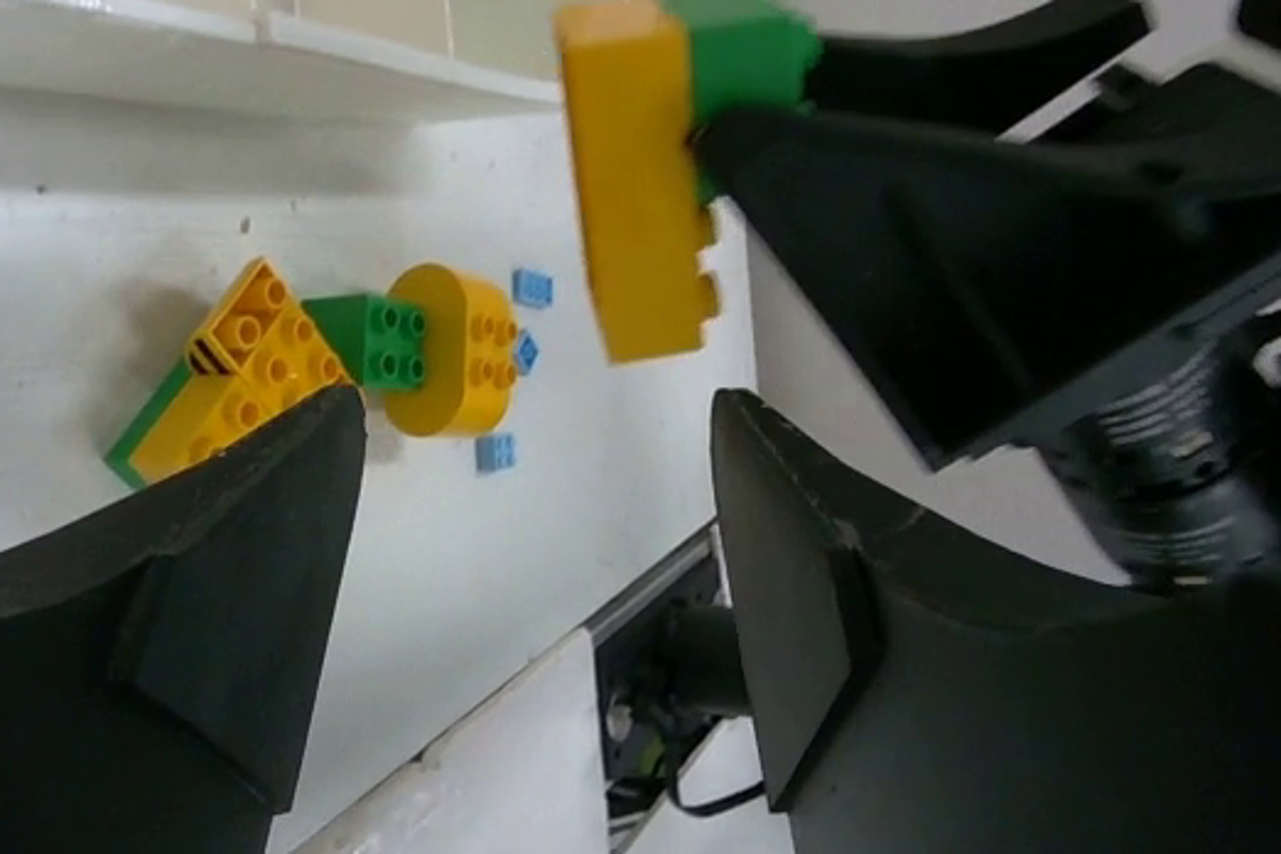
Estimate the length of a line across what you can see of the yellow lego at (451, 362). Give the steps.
True size: about 5.7 cm
Opposite edges: (448, 432), (455, 270)
Size in the image = sqrt((455 - 448)^2 + (432 - 270)^2) = 162 px
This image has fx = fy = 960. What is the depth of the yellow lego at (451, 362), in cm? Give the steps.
Distance = focal length * true size / size in the image = 960 * 5.7 / 162 = 33.8 cm
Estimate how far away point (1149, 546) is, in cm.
24.9
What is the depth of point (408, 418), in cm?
34.5
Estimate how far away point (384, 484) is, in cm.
36.5
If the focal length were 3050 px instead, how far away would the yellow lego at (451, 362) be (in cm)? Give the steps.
Distance = focal length * true size / size in the image = 3050 * 5.7 / 162 = 107.3 cm
